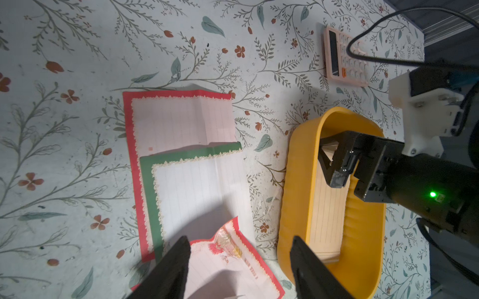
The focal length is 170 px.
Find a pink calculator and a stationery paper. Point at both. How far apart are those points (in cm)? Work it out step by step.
Pink calculator: pixel (345, 69), depth ≈ 30.6 cm
Stationery paper: pixel (197, 190), depth ≈ 19.6 cm
Difference in the image plane ≈ 30.3 cm
Depth difference = 30.6 − 19.6 = 11.0 cm
Total distance = √(difference in the image plane² + depth difference²) = √(30.3² + 11.0²) = 32.2 cm
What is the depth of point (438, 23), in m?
0.51
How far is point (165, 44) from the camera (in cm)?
19.1
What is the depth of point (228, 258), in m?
0.21
